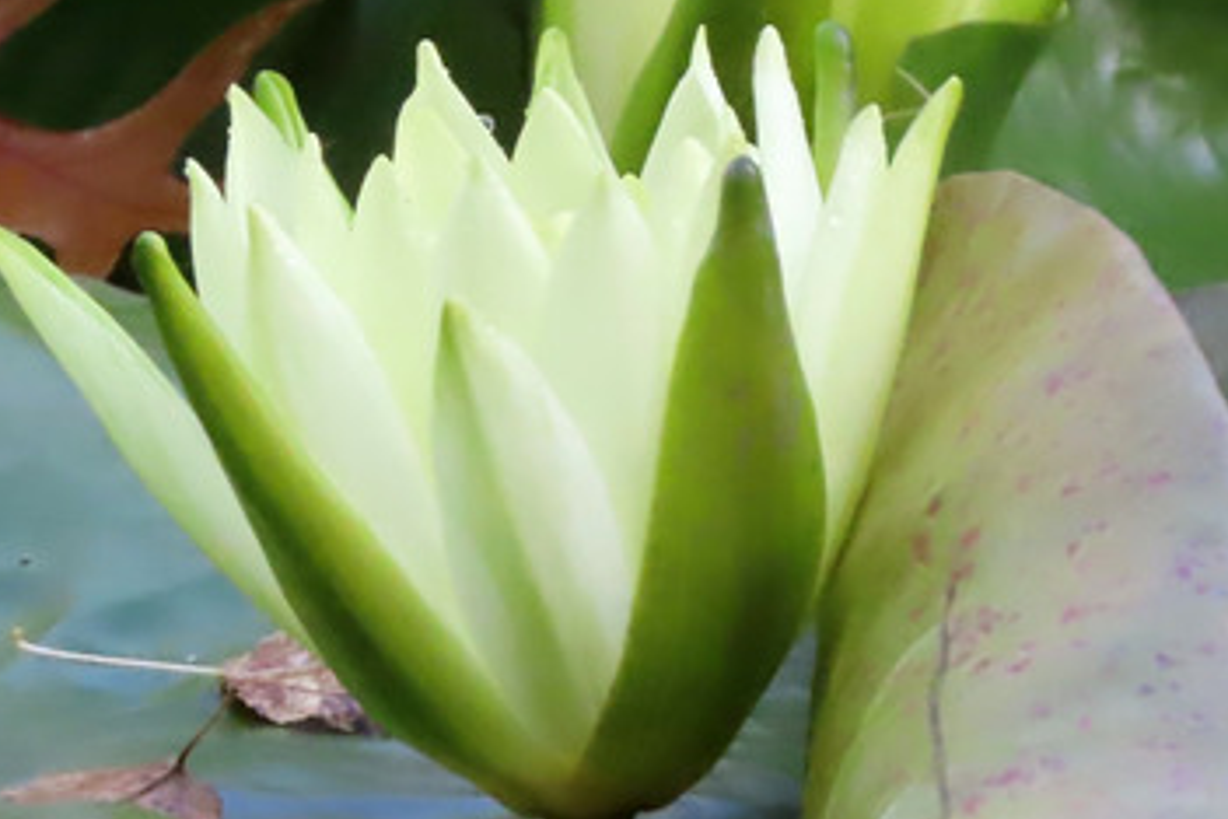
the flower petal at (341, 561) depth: 37.4 centimetres.
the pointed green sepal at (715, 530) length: 5.6 centimetres.
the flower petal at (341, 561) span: 5.9 centimetres.
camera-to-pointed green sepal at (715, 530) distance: 37.0 centimetres.
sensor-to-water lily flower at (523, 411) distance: 36.3 centimetres.
